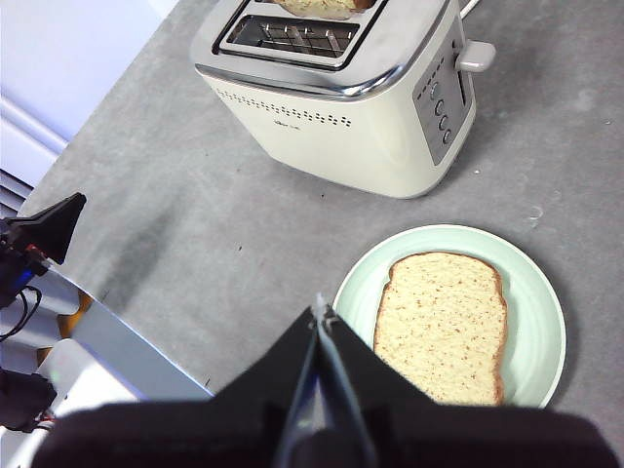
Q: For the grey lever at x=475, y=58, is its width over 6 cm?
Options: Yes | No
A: No
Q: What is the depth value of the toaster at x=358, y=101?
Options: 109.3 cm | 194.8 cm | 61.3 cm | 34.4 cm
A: 34.4 cm
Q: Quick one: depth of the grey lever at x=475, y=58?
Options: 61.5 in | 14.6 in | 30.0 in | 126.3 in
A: 14.6 in
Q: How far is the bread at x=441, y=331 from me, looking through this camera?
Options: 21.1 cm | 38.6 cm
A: 38.6 cm
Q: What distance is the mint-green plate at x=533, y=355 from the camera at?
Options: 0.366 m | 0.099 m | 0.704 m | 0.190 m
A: 0.366 m
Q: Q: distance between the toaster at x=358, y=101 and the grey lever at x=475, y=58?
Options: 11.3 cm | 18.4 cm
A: 11.3 cm
